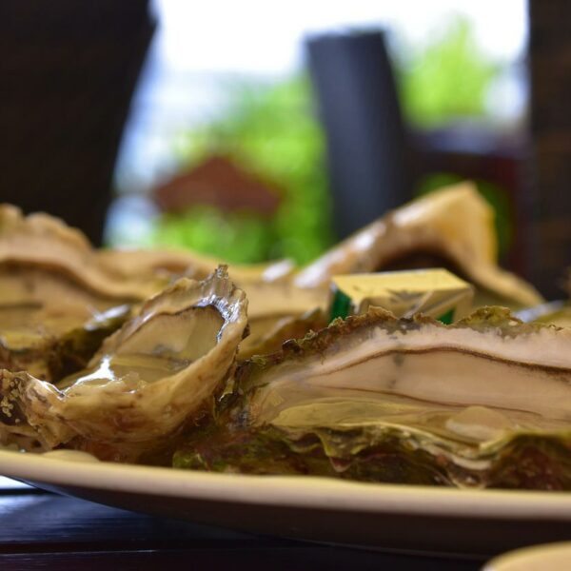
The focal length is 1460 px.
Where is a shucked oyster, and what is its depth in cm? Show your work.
Position in the image: (395, 248)
Edge pixels: (252, 303), (495, 234)
Size in the image = √((495 - 252)² + (303 - 234)²) = 253 px
Real size ≈ 9.5 cm
Depth = focal length · real size / size in the image = 1460 · 9.5 / 253 = 54.8 cm
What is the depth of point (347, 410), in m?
0.451
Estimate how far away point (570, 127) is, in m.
0.787
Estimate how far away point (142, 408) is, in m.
0.447
